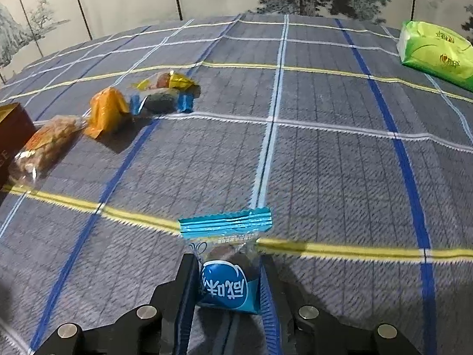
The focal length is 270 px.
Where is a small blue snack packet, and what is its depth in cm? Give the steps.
Position in the image: (223, 240)
Opposite edges: (224, 213), (239, 311)
Size in pixels = sqrt((239 - 224)^2 + (311 - 213)^2) = 99 px
Physical size: about 4.3 cm
Distance = focal length * physical size / size in pixels = 270 * 4.3 / 99 = 11.7 cm
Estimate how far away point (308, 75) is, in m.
0.25
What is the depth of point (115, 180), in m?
0.18
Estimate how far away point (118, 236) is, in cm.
15.2
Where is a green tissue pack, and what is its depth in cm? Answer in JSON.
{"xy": [428, 47], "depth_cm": 22.7}
